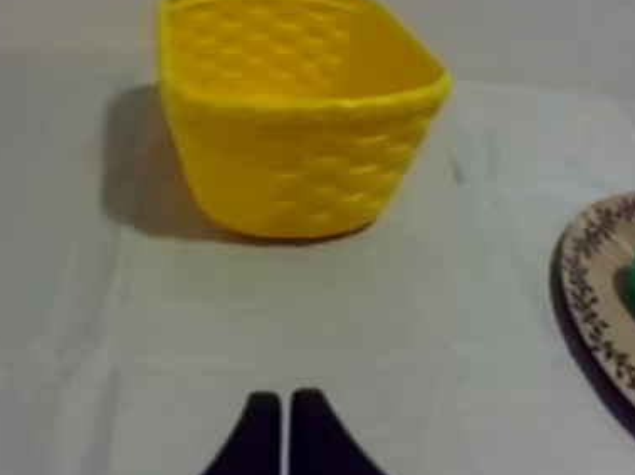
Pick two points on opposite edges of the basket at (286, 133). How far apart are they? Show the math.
Actual size ≈ 17.2 cm
Opposite edges: (165, 110), (435, 110)
Size in pixels = 435 - 165 = 270 px
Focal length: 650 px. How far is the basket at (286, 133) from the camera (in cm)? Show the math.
Depth = focal length · actual size / size in pixels = 650 · 17.2 / 270 = 41.4 cm
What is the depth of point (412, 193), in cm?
50.8
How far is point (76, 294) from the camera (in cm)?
40.3
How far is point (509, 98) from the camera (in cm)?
66.9
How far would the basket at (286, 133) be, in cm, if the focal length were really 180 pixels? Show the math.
Depth = focal length · actual size / size in pixels = 180 · 17.2 / 270 = 11.5 cm
